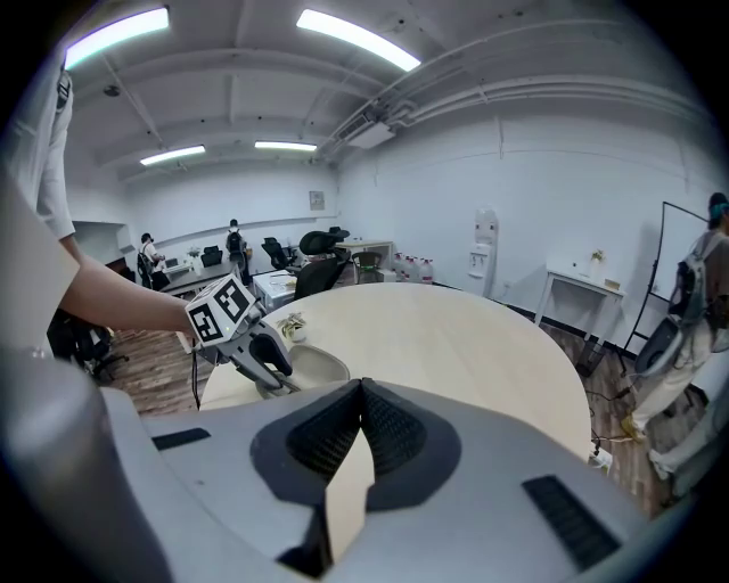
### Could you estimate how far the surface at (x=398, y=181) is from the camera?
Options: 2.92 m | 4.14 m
2.92 m

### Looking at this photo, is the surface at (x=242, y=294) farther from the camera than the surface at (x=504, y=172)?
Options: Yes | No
No

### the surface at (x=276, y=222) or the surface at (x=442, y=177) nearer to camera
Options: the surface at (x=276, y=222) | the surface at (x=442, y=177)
the surface at (x=442, y=177)

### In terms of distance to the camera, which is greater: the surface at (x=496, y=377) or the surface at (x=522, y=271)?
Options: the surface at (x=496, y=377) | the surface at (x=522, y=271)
the surface at (x=522, y=271)

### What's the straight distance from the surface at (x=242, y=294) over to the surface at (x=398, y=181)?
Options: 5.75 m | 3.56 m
3.56 m

